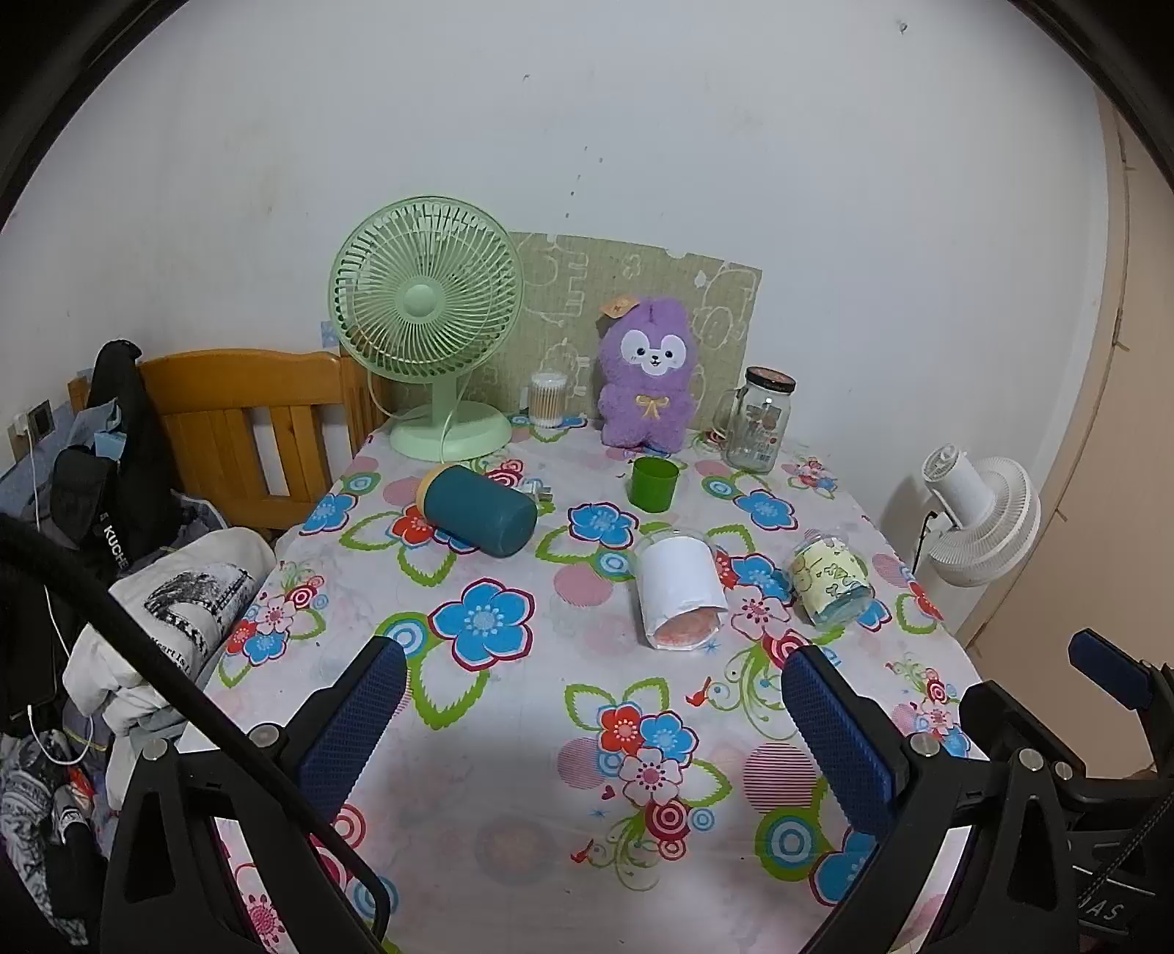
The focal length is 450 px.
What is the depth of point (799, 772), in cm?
25.7
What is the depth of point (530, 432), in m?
0.654
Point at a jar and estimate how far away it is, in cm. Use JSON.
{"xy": [760, 412], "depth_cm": 58.0}
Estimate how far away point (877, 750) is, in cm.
6.4
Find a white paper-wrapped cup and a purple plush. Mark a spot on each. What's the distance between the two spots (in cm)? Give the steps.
White paper-wrapped cup: at (679, 581), depth ~ 32.9 cm
Purple plush: at (650, 349), depth ~ 59.2 cm
Gap in the image plane ~ 27.6 cm
Depth gap = 59.2 - 32.9 = 26.3 cm
Straight-line distance = sqrt(gap in the image plane**2 + depth gap**2) = sqrt(27.6**2 + 26.3**2) = 38.1 cm
